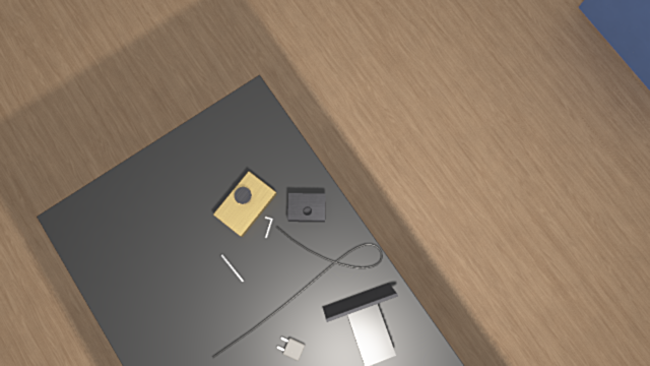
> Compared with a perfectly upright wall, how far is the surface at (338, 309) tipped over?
20 degrees
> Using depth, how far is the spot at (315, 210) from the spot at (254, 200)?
13.1 cm
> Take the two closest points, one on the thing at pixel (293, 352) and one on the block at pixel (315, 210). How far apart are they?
23.6 cm
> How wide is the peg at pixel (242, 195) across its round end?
3.7 cm
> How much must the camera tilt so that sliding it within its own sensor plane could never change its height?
11 degrees
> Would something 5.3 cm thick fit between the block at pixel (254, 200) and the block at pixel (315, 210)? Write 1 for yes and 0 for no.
0
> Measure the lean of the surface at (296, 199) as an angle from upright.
90 degrees
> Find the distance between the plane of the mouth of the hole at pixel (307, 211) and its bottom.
1.7 cm
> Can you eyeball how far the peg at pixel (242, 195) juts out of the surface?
1.2 cm
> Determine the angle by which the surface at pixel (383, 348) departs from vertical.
90 degrees
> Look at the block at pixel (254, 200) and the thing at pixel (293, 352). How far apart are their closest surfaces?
22.1 cm
